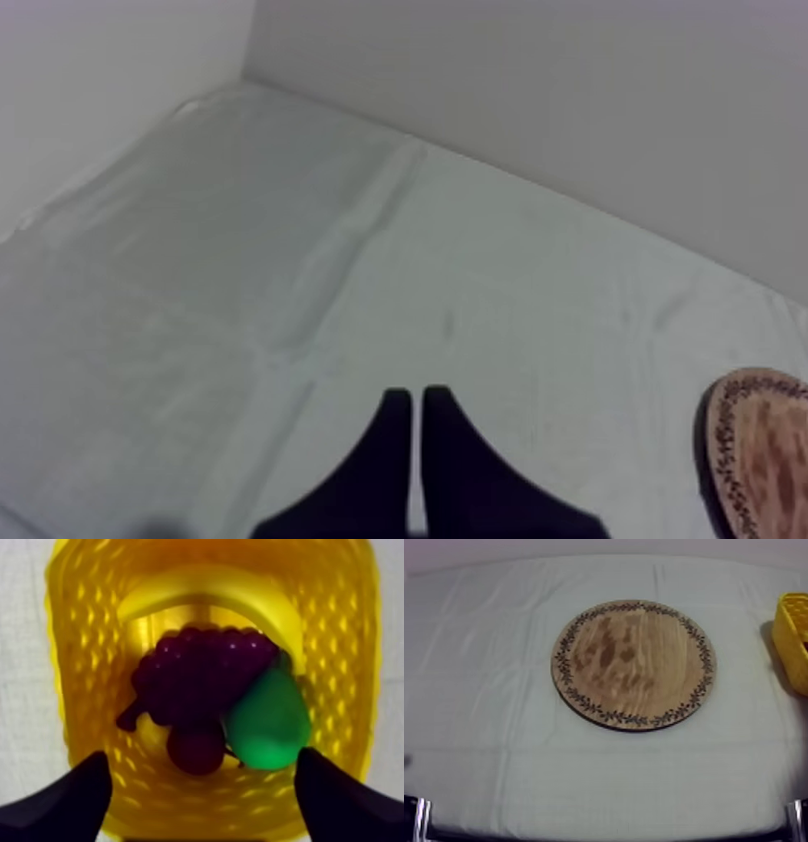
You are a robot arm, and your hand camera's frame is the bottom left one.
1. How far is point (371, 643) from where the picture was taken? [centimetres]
16.2 centimetres
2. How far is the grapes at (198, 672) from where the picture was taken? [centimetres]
21.2 centimetres
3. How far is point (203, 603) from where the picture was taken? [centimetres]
23.3 centimetres
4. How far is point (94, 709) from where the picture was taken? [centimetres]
18.8 centimetres
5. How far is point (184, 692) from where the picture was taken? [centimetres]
21.5 centimetres
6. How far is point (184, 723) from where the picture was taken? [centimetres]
22.4 centimetres
